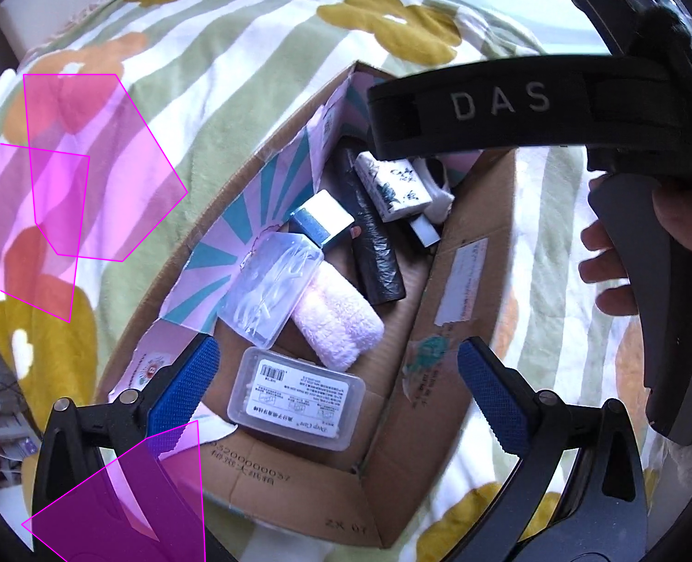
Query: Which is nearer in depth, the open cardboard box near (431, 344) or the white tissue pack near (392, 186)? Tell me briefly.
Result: The open cardboard box.
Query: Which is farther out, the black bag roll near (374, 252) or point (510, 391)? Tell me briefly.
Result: That's the black bag roll near (374, 252).
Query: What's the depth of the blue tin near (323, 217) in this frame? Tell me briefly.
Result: About 8.6 in.
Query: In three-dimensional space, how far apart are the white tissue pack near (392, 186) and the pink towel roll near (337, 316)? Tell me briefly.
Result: Approximately 4.5 in.
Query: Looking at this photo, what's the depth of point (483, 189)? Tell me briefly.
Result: Estimated at 8.7 in.
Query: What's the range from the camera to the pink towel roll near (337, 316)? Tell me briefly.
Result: It's roughly 7.7 in from the lens.
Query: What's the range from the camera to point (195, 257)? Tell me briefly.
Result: Somewhere near 5.4 in.
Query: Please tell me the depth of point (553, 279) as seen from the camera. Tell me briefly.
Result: 11.4 in from the camera.
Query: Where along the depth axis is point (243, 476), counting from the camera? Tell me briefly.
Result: Around 4.9 in.
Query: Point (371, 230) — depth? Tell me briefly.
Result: Approximately 9.2 in.
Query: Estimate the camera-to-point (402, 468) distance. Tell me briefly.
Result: Point (402, 468) sits about 5.6 in away.
